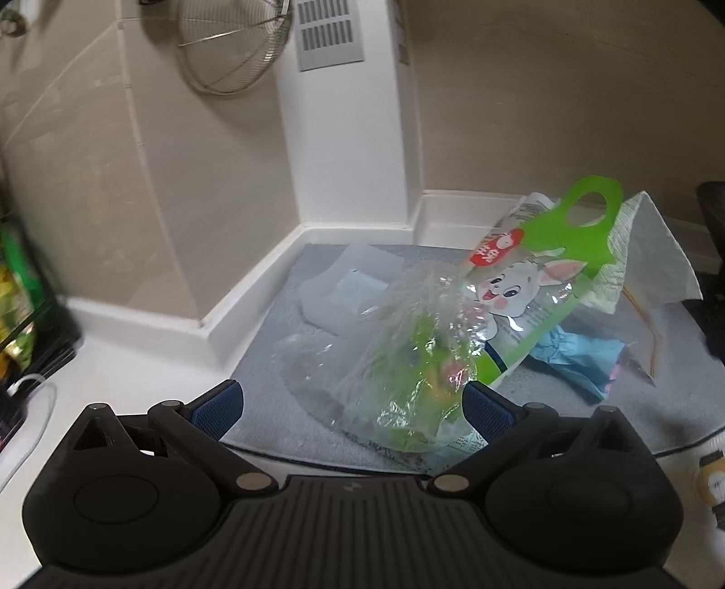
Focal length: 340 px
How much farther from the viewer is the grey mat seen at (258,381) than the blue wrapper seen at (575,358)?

0.056 m

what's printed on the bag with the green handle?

it has a cartoon white rabbit with pink ears on it.

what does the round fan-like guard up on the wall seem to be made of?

metal wire

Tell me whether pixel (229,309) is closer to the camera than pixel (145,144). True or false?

False

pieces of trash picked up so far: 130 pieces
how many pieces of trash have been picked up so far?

130 pieces of trash have been picked up so far.

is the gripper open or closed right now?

it's open

